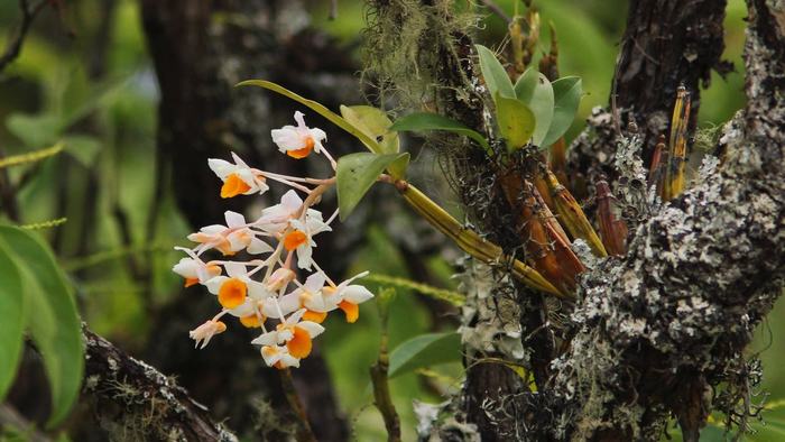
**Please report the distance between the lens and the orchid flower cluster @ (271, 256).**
1010 mm.

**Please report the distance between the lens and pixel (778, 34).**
922 mm.

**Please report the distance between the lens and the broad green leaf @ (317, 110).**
992 mm.

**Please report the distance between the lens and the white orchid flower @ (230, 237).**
1013 mm.

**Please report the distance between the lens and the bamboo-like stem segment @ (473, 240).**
1035 mm.

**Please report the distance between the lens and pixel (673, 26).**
1134 mm.

